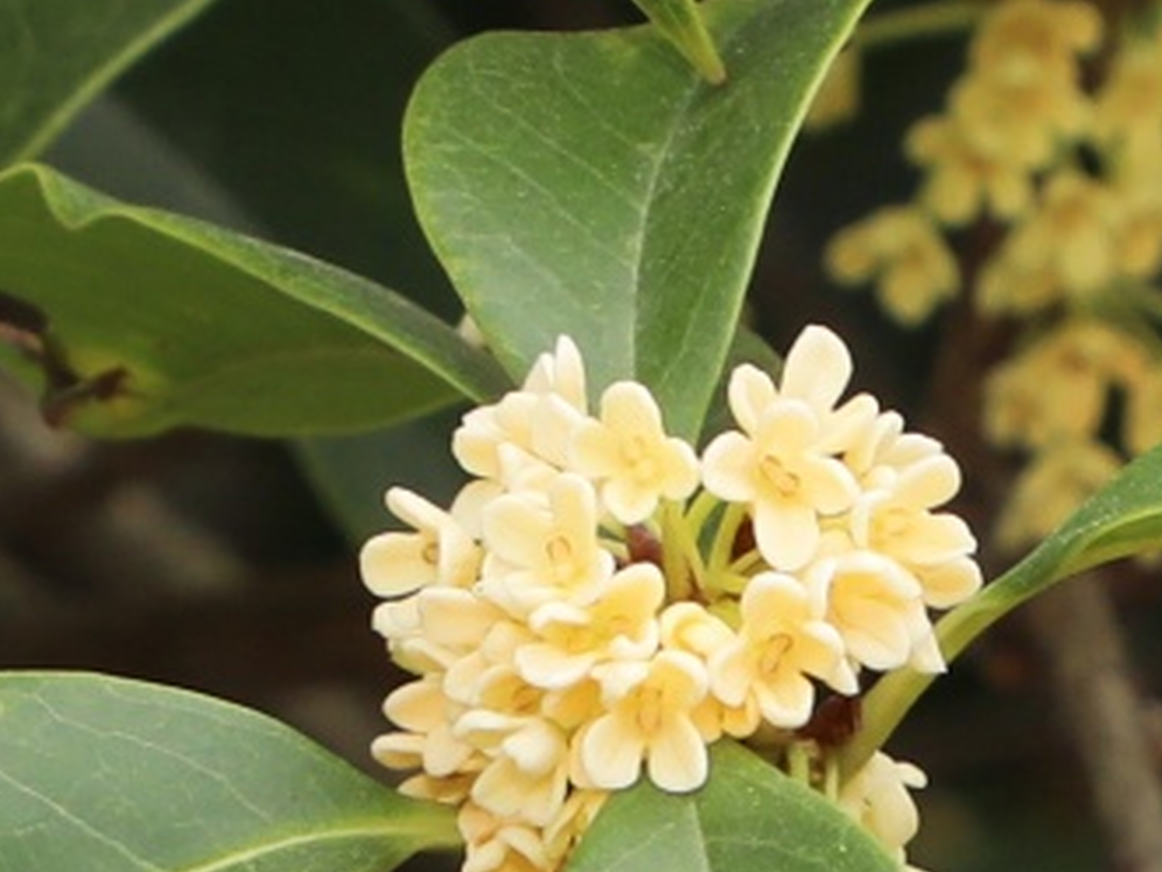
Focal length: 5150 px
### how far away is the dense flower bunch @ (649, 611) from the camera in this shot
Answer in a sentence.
Measured from the camera, the dense flower bunch @ (649, 611) is 327mm away.

